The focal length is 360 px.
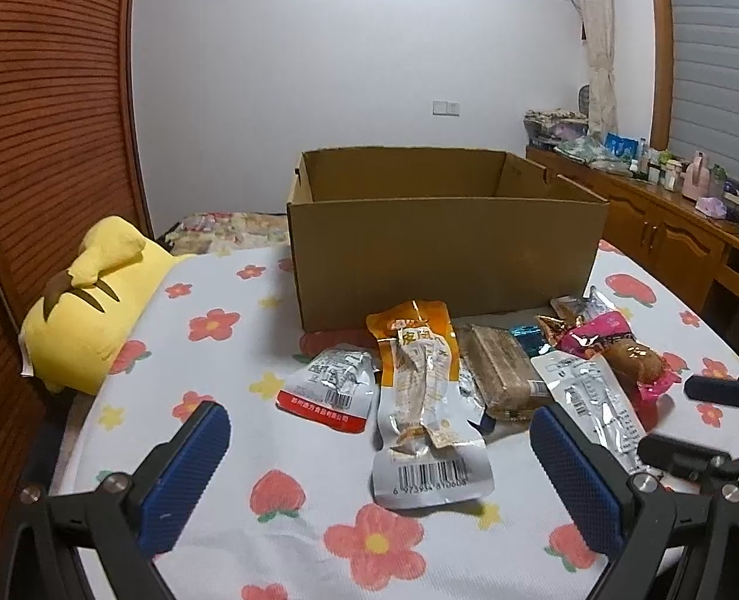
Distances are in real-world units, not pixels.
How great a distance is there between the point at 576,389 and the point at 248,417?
238 millimetres

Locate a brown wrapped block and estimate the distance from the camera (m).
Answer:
[498, 369], 0.243 m

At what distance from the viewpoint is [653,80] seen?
1221 millimetres

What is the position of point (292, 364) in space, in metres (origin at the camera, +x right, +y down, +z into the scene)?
(-0.063, 0.053, 0.289)

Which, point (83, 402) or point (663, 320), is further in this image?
point (83, 402)

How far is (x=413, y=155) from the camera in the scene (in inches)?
18.38

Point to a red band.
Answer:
(324, 413)

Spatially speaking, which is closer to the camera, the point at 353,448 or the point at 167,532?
the point at 167,532

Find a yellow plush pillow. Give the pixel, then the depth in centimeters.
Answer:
(90, 311), 44.2 centimeters

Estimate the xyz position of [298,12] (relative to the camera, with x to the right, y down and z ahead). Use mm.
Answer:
(-411, -1592, 1509)

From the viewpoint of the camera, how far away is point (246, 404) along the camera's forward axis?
25.1 centimetres

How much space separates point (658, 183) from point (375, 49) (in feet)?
5.563

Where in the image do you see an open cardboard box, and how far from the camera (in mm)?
(443, 239), 286 mm

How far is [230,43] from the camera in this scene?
154.2 cm

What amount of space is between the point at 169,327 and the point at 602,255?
0.579 m

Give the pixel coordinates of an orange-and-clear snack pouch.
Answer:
(422,404)

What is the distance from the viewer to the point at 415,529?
0.563ft

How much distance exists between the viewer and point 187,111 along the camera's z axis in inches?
67.26

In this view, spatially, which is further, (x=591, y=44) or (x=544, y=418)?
(x=591, y=44)

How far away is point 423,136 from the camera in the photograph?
78.98 inches

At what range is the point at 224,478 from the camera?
19.6 cm

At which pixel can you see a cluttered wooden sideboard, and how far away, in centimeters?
[672,210], 102.5 centimeters

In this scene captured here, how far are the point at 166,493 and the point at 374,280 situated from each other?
0.248 m
